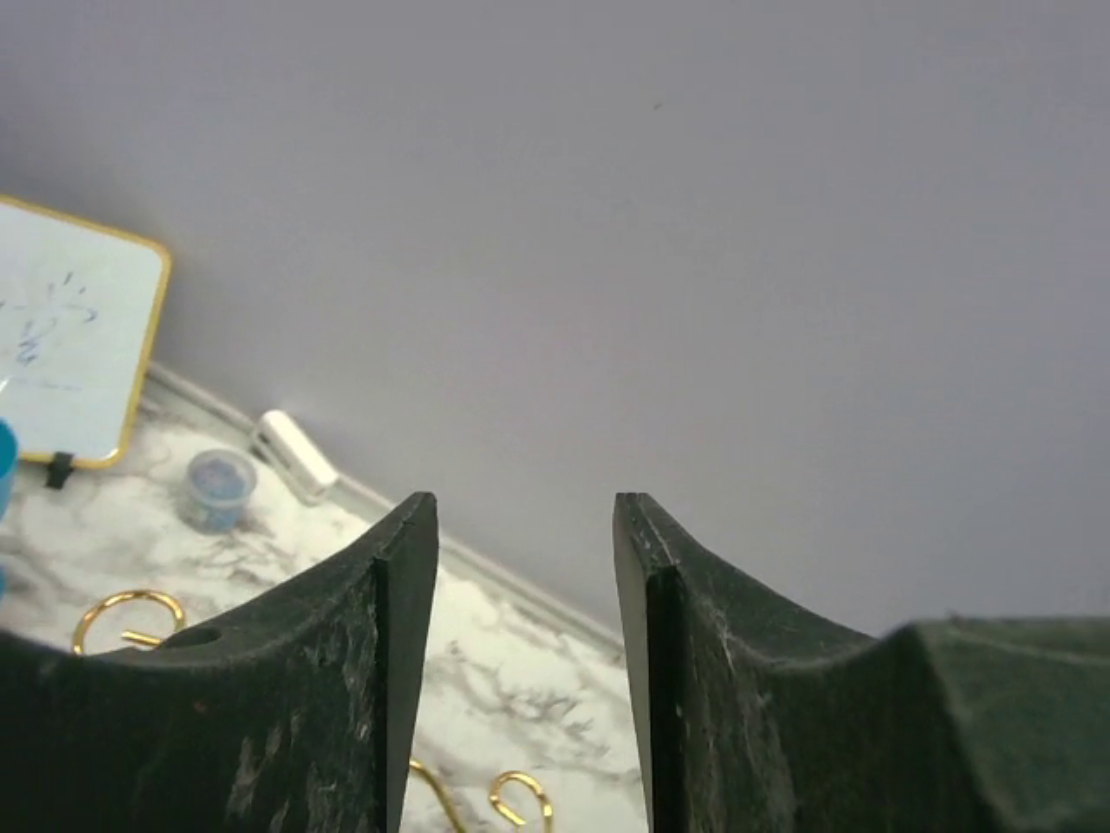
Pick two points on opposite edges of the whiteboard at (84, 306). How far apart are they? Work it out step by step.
Actual size ≈ 21.4 cm
Edge pixels: (84, 221), (84, 465)
Apparent size = 465 - 221 = 244 px
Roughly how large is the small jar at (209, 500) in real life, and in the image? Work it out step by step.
Actual size ≈ 7.5 cm
Edge pixels: (196, 529), (232, 452)
Apparent size = √((232 - 196)² + (529 - 452)²) = 85 px
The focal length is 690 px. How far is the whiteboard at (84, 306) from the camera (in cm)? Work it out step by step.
Distance from the camera = focal length · actual size / apparent size = 690 · 21.4 / 244 = 60.5 cm
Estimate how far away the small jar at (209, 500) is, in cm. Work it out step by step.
Distance from the camera = focal length · actual size / apparent size = 690 · 7.5 / 85 = 60.9 cm
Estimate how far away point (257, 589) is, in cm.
61.6
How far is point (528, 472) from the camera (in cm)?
70.2
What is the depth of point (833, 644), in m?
0.066
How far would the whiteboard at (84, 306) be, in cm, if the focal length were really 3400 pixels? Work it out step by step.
Distance from the camera = focal length · actual size / apparent size = 3400 · 21.4 / 244 = 298.2 cm
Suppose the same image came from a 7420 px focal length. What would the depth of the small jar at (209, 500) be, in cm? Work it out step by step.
Distance from the camera = focal length · actual size / apparent size = 7420 · 7.5 / 85 = 654.7 cm
